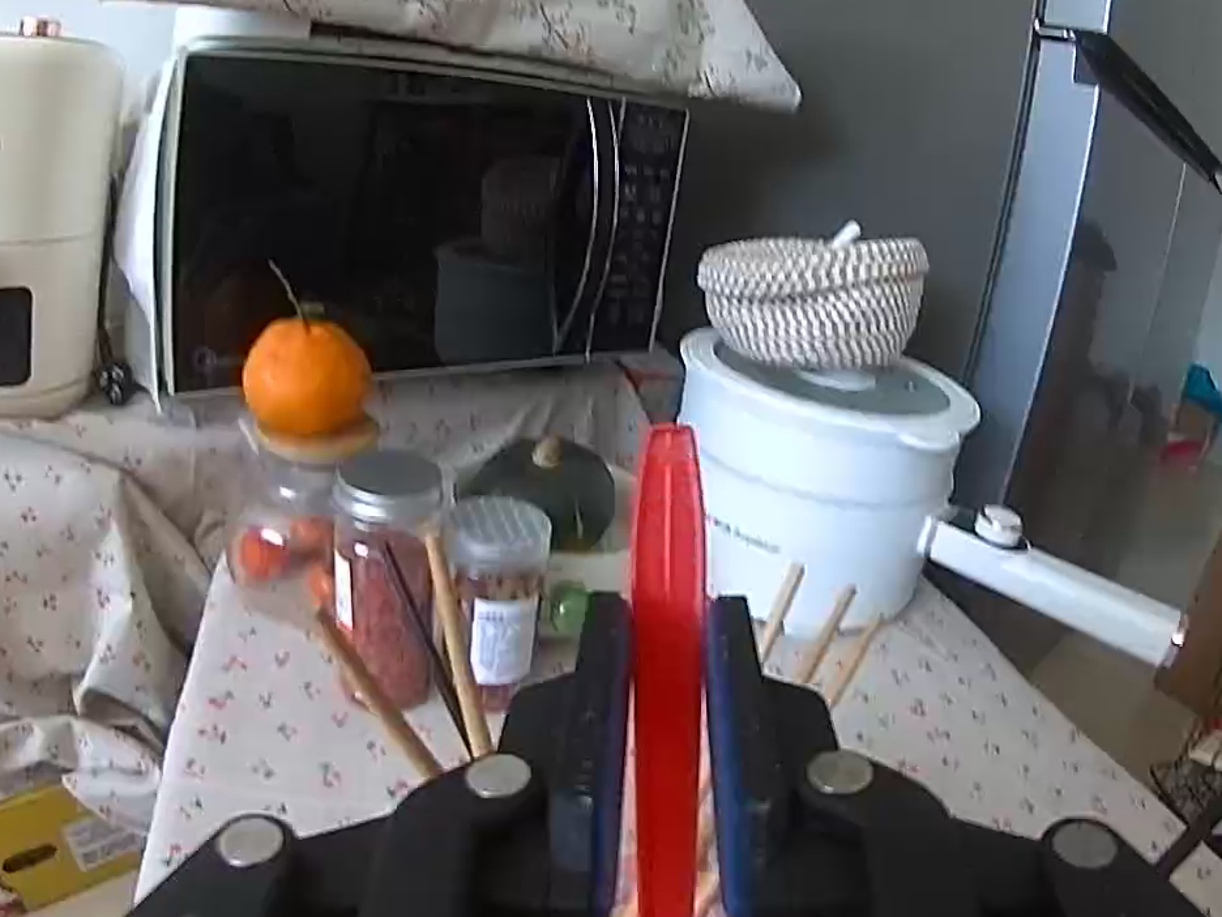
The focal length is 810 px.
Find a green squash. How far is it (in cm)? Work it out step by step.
Position in the image: (558, 477)
Endpoints: (494, 455), (612, 521)
Apparent size = √((612 - 494)² + (521 - 455)²) = 135 px
Actual size ≈ 9.3 cm
Distance = focal length × actual size / apparent size = 810 × 9.3 / 135 = 55.8 cm
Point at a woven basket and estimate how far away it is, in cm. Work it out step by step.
Position in the image: (782, 301)
Endpoints: (705, 303), (921, 303)
Apparent size = 921 - 705 = 216 px
Actual size ≈ 15.7 cm
Distance = focal length × actual size / apparent size = 810 × 15.7 / 216 = 58.9 cm
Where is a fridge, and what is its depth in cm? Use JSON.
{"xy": [1008, 24], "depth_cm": 62.4}
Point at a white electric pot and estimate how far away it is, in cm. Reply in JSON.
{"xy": [819, 472], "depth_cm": 52.1}
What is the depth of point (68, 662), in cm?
47.7
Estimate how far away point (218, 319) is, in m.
0.49
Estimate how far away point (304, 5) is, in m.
0.42
